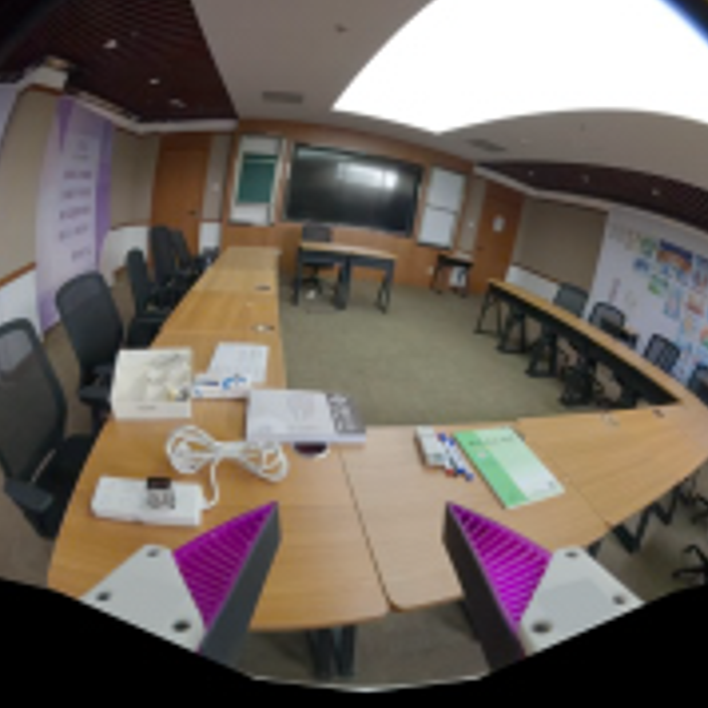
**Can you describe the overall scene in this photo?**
It shows a meeting room with light-brown wooden tables arranged around an open carpeted area, with dark office chairs along the sides. Various items such as a box, a cable and some booklets rest on the nearest tables, and a large display hangs on the far wall. Two gripper fingers are visible at the bottom of the view.

**Please tell me the depth of the spot at (216,109) as seen from the camera. Give it in centimeters. Round it. Say it as you would aloud.**
Three hundred eighty-two centimetres.

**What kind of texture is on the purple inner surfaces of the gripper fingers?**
Parallel ridges

**How far from the camera would you say the green-and-white booklet @ (515,467) is (centimeters)? Round it. Say it as you would aloud.**
Seventy-eight centimetres.

**Judge whether the long light-brown wooden conference table @ (399,483) lies more than 100 centimetres away from the camera. (yes/no)**
No.

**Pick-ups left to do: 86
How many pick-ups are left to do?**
86 pick-ups

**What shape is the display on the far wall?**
Rectangular

